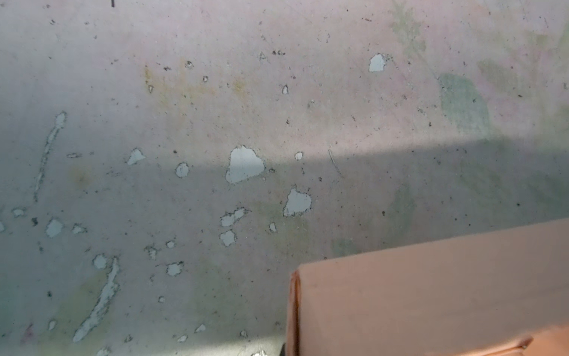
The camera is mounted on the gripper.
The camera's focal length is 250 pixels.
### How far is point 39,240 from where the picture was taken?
12.7 cm

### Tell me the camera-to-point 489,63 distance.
17.3 cm

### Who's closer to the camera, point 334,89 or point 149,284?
Point 149,284

